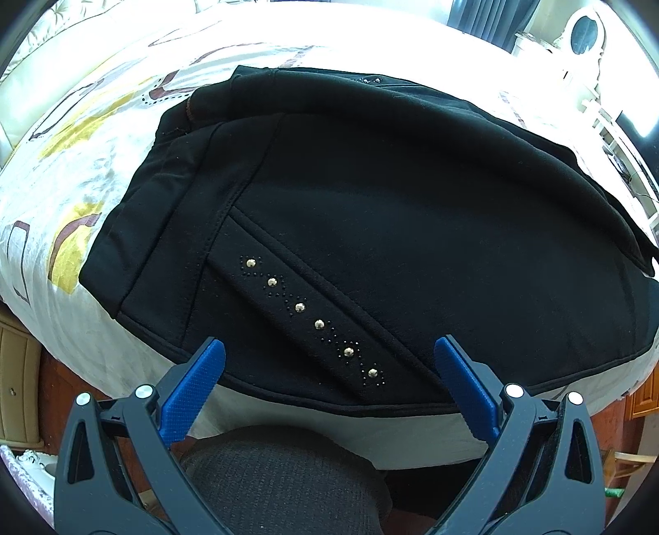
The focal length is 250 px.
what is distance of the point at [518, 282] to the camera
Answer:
about 127 mm
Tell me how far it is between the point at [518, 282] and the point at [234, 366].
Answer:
about 170 mm
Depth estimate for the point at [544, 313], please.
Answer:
about 120 mm
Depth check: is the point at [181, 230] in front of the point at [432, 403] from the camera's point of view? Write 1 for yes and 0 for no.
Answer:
0
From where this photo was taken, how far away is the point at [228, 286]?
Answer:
about 118 mm
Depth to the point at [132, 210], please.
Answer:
about 125 mm
